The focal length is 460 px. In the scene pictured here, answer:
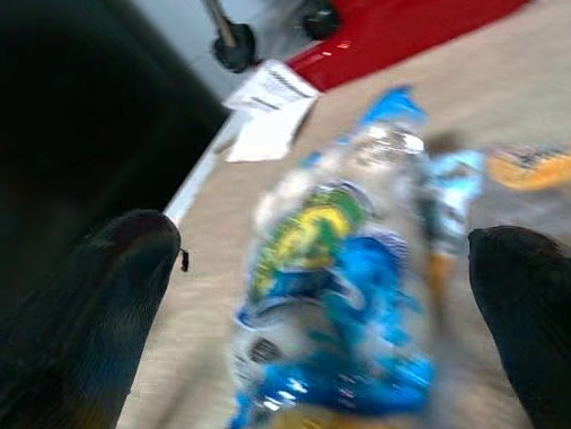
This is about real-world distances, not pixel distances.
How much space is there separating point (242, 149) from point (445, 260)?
0.918 ft

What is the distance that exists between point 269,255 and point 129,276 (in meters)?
0.10

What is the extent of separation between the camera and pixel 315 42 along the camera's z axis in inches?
14.25

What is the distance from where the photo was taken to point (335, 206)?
163 millimetres

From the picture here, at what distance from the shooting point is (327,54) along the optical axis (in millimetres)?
346

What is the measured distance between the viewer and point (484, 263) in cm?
9.7

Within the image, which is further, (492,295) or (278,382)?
(278,382)

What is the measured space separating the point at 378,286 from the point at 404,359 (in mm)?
21

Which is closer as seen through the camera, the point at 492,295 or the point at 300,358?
the point at 492,295

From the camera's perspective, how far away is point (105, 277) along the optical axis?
69 mm

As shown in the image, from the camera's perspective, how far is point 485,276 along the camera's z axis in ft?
0.32

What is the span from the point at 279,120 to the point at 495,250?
305 mm

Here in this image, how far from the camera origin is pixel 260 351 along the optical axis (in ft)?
0.51

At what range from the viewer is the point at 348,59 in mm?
341

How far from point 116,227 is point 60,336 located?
0.088 feet

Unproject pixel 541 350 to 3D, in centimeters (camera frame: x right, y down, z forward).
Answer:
(4.3, 2.3, 7.7)

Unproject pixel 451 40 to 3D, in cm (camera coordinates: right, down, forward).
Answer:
(11.3, -11.8, 30.2)

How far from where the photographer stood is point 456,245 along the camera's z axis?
0.488 ft

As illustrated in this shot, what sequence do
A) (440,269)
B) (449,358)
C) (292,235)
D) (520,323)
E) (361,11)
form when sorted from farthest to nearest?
(361,11) → (292,235) → (440,269) → (449,358) → (520,323)

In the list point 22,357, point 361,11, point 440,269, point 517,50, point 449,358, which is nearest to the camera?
point 22,357

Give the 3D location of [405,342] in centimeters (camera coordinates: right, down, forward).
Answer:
(3.1, 3.3, 11.9)

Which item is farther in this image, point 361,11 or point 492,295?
point 361,11
